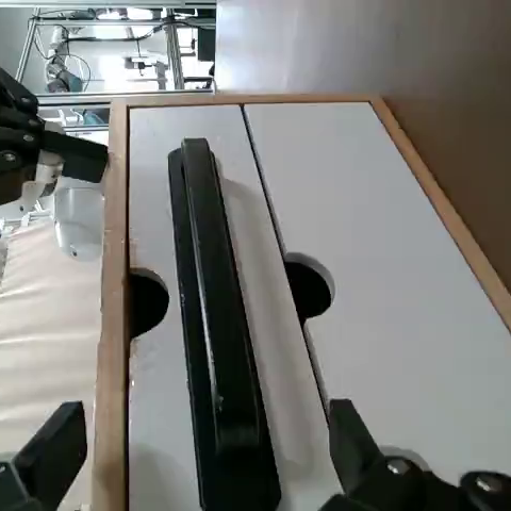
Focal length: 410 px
Estimate the sideways and vertical offset of the straight black handle at (219, 320) from the gripper's line of sight. [m] Number only. Positive means right and down.
=> 0.003, -0.030
Which ways, and how much each, should the gripper shift so its fingertips land on the drawer at (201, 277) (m)? Number only. Count right and down and forward as positive.
=> -0.004, -0.045, 0.017
